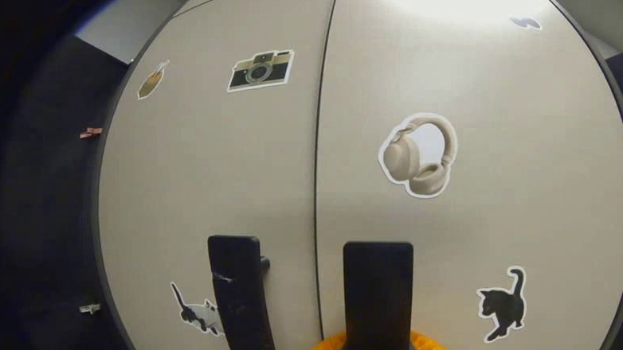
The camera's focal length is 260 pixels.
Query: Checking: how far is point <461, 168> from my camera right now?
Result: 0.125 m.
Query: Checking: how far is point <478, 60> from my camera right now?
Result: 0.135 m.
Query: Checking: how far is point <323, 228> from my camera right now?
Result: 0.140 m.
Query: Checking: how far is point <528, 335> from my camera right now?
Result: 0.088 m.
Query: Checking: how far is point <553, 56> from my camera right now?
Result: 0.119 m.
